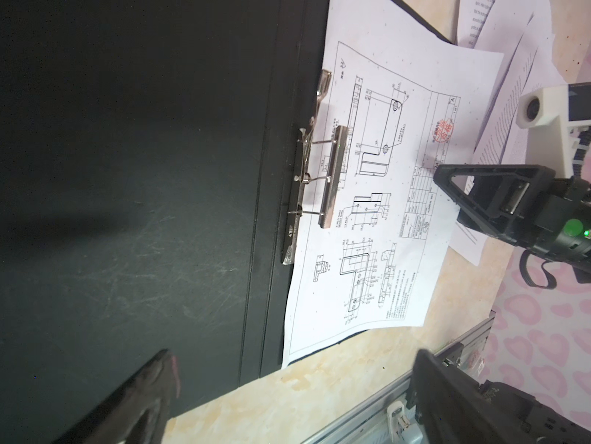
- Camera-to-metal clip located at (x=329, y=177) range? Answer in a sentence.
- It's about 17.5 cm away.
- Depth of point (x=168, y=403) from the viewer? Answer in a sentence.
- Point (x=168, y=403) sits about 9.0 cm away.
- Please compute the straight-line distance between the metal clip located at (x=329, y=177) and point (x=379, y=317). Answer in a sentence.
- It's about 21.8 cm.
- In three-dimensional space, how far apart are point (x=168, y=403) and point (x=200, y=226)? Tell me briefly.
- Somewhere around 8.6 cm.
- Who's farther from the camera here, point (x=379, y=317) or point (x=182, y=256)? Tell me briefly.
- Point (x=379, y=317), I'd say.
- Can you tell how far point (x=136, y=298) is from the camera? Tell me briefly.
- Maybe 14.1 cm.
